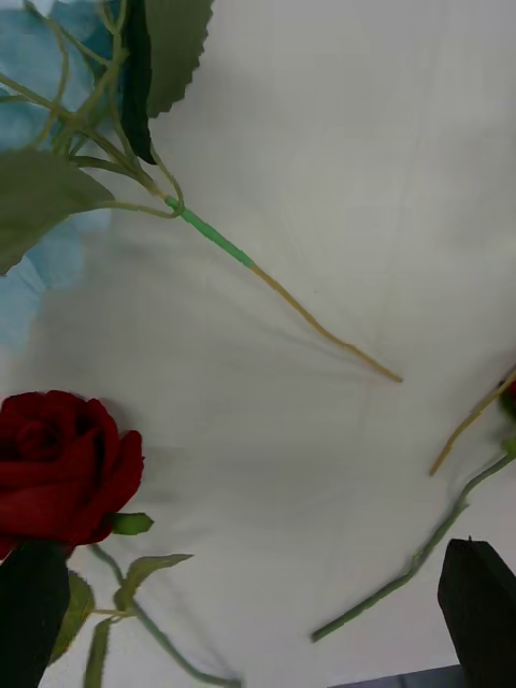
Give me the range from the camera to the surface at (46, 468).
Options: 18.5 centimeters | 10.8 centimeters
Answer: 18.5 centimeters
Report the depth value at the surface at (102, 578).
Options: 13.2 centimeters | 27.9 centimeters | 2.9 centimeters | 6.2 centimeters
Answer: 27.9 centimeters
What is the distance between the camera and the surface at (393, 86)?
Options: 12.7 centimeters | 20.3 centimeters
Answer: 20.3 centimeters
what is distance of the surface at (492, 242) to the camera
Options: 50.8 centimeters | 11.7 centimeters | 24.4 centimeters | 5.6 centimeters
Answer: 24.4 centimeters
distance from camera to the surface at (269, 627)?
Options: 19.7 centimeters | 33.1 centimeters
Answer: 33.1 centimeters
From the camera, how far is the surface at (223, 213)?
Options: 20.9 centimeters | 32.9 centimeters | 13.3 centimeters
Answer: 20.9 centimeters
